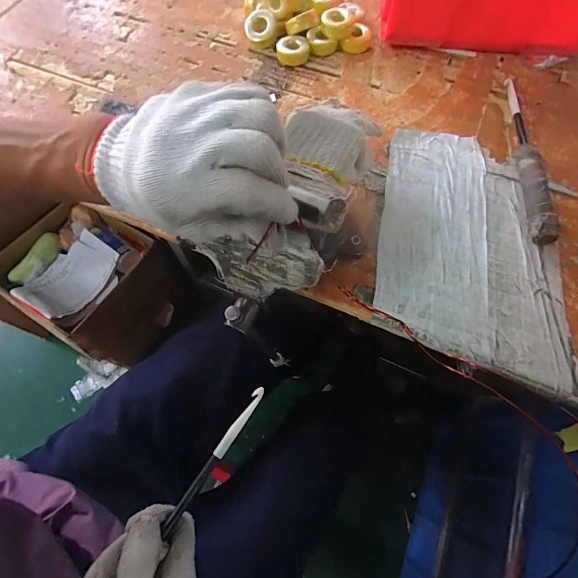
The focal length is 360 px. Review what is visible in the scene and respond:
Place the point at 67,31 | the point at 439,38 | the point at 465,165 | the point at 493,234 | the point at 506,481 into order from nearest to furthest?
the point at 493,234
the point at 465,165
the point at 439,38
the point at 67,31
the point at 506,481

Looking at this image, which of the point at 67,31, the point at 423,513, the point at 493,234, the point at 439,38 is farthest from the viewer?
the point at 423,513

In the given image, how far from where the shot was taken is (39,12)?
24.47 inches

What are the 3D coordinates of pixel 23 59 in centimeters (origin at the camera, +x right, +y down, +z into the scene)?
(-41.8, -36.2, 56.5)

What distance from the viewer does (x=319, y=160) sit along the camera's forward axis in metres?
0.320

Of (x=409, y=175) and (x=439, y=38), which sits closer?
(x=409, y=175)

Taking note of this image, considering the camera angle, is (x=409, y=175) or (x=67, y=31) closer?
(x=409, y=175)

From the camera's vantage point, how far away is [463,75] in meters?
0.539

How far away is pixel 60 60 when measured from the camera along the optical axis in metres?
0.564

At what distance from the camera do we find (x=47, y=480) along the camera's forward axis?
1.351 ft

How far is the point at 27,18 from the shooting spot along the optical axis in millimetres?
611

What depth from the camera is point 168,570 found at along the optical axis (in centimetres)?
28.9

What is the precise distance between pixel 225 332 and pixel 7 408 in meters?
1.077

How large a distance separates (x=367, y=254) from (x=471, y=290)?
11.8cm

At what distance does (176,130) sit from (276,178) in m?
0.061

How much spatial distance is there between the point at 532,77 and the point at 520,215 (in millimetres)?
268

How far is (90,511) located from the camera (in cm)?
39.0

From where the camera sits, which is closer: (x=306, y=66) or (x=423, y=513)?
(x=306, y=66)

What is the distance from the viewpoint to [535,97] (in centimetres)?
51.3

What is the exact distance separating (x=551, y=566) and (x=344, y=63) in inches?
29.25

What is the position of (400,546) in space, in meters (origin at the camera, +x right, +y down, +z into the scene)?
(0.293, 0.679, 0.943)

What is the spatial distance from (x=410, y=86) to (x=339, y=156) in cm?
30.5

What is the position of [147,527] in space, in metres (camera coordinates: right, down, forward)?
(-0.114, 0.192, 0.288)
